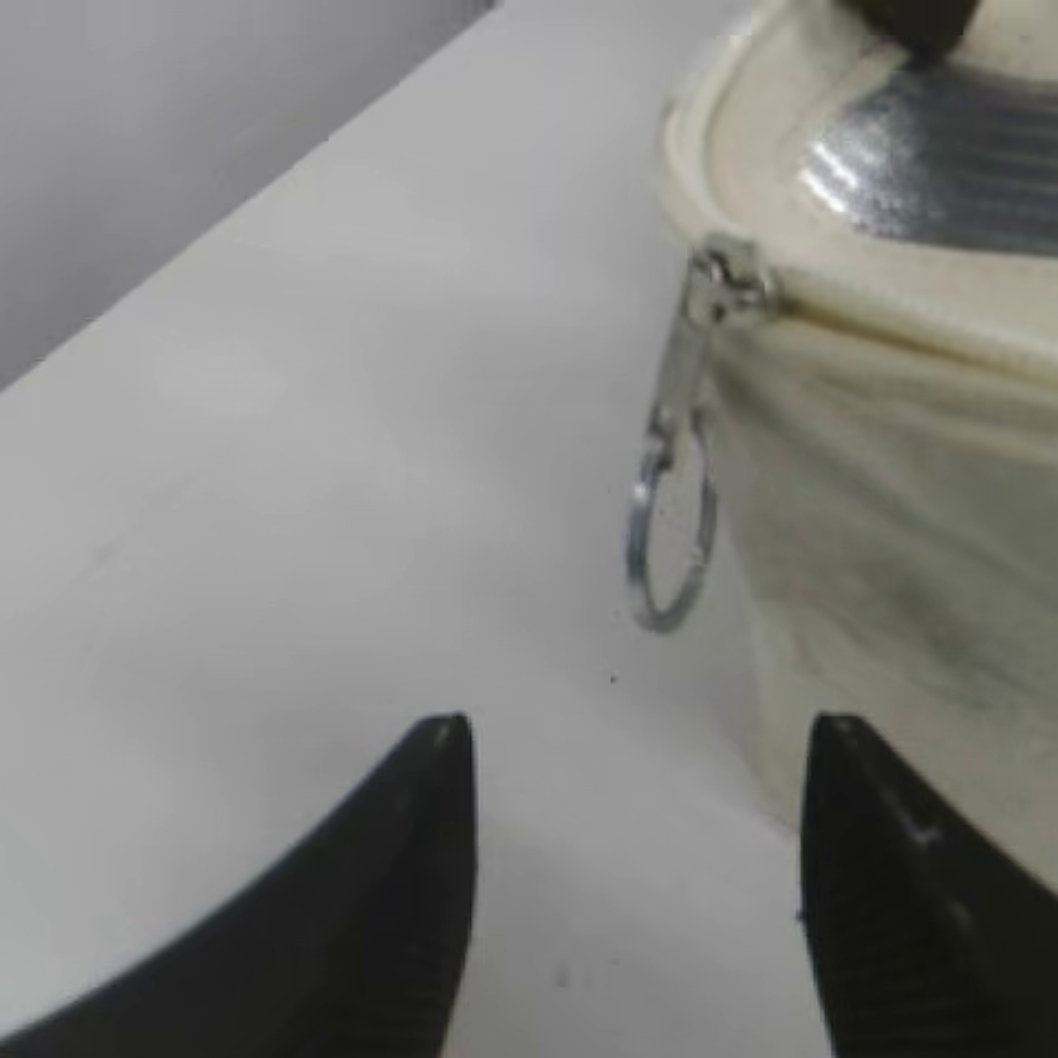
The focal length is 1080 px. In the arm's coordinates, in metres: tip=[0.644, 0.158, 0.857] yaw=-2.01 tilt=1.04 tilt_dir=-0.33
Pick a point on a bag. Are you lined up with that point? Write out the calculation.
Bag: pixel (990, 375)
Spot straight below the gripper: (725, 1019)
Error right in the image ≈ 0.040 m
Error up in the image ≈ 0.027 m
Image right, in the arm's axes = (cos(yaw), sin(yaw)) = (cos(-2.01), sin(-2.01)) = (-0.425, -0.905)
Image up, in the arm's axes = (-sin(yaw), cos(yaw)) = (0.905, -0.425)
Move = error right × image right + error up × image up = 0.040 × (-0.425, -0.905) + 0.027 × (0.905, -0.425) = (0.007, -0.048) m
Target = tip + move = (0.644, 0.158) + (0.007, -0.048) = (0.651, 0.110) m
Length of the move = √(0.007² + (-0.048)²) = 0.049 m
Lined up (within 0.02 m)? 0.049 ≥ 0.02, so no
